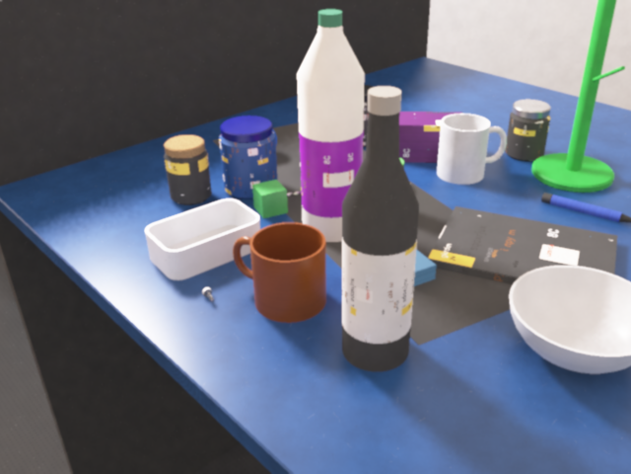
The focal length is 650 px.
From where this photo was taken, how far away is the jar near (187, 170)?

roughly 100.4 cm

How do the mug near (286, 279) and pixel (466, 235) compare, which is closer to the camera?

the mug near (286, 279)

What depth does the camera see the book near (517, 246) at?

roughly 89.5 cm

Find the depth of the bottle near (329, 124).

roughly 84.5 cm

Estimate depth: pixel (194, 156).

roughly 100.2 cm

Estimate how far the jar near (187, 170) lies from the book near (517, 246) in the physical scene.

roughly 50.1 cm

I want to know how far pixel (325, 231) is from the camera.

roughly 92.9 cm

